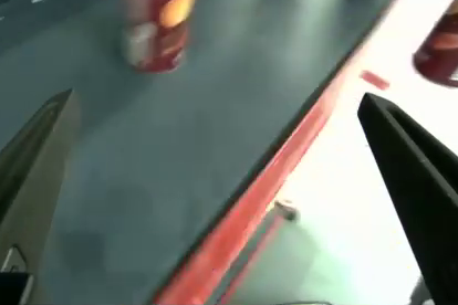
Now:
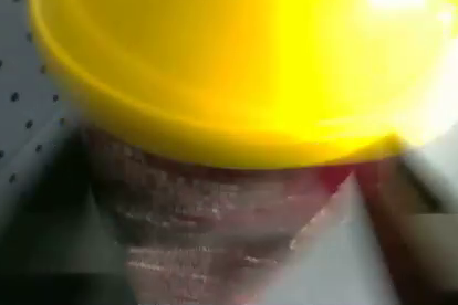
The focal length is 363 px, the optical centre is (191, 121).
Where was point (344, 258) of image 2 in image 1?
[245, 61]
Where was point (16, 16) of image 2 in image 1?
out of view
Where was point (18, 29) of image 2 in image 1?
out of view
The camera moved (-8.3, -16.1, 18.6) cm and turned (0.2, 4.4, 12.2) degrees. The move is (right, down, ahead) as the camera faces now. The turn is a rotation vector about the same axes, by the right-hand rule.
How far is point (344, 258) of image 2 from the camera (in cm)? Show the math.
In image 1: (245, 61)
Lens distortion: small
With the camera's turn undone = (245, 61) rotated by (-0.2, -4.4, -12.2) degrees = (203, 56)
Parallax in y = 56 - 258 = -202 px
Pixels from centre = 56 - 121 = -65 px
Depth = (focal length · move down - pixels from centre · move ahead) / parallax = (363 · (-16.1) - (-65) · 18.6) / (-202) = (-5844.3 - (-1209)) / (-202) = -4635.3 / (-202) = 22.9 cm
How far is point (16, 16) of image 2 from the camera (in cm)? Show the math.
In image 1: out of view, so can't triangulate
Depth by eye ≈ 18.5 cm
